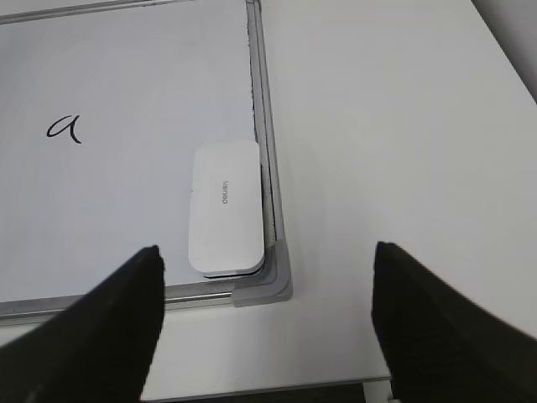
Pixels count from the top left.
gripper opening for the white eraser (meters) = 0.060
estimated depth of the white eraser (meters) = 0.322
